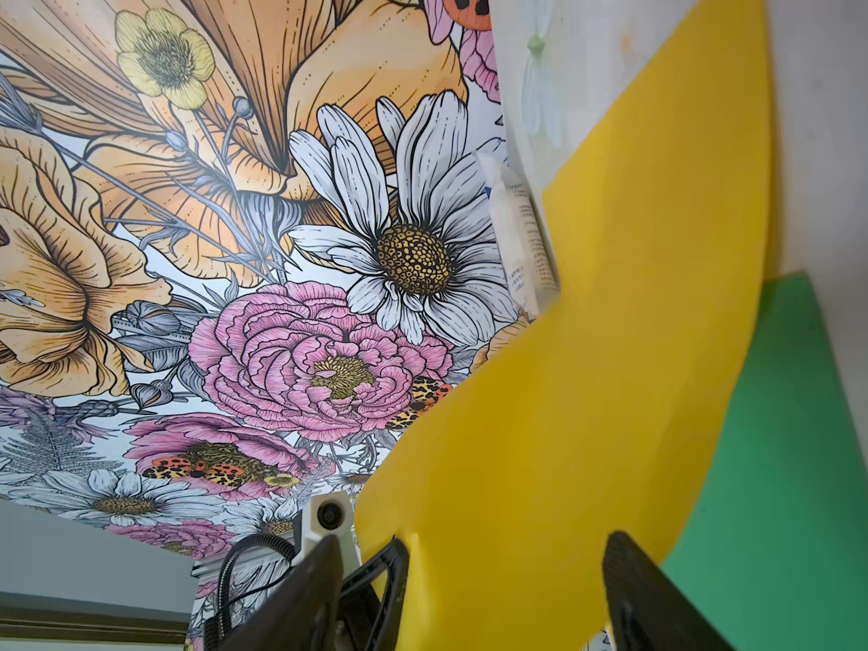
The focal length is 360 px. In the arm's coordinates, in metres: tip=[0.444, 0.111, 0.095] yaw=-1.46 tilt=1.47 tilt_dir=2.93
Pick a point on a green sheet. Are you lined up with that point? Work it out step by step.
Green sheet: pixel (780, 561)
Spot straight below the gripper: (821, 444)
Error right in the image: about 0.048 m (measured in the arm's xy plane; from this camera angle, the point appears left of the landing spot)
Error up in the image: about -0.022 m
Image right, in the arm's axes = (cos(yaw), sin(yaw)) = (cos(-1.46), sin(-1.46)) = (0.111, -0.994)
Image up, in the arm's axes = (-sin(yaw), cos(yaw)) = (0.994, 0.111)
Move = error right * image right + error up * image up = 0.048 * (0.111, -0.994) + (-0.022) * (0.994, 0.111) = (-0.017, -0.050) m
Target = tip + move = (0.444, 0.111) + (-0.017, -0.050) = (0.427, 0.061) m
Length of the move = sqrt((-0.017)^2 + (-0.050)^2) = 0.053 m
Lined up (within 0.02 m)? 0.053 >= 0.02, so no
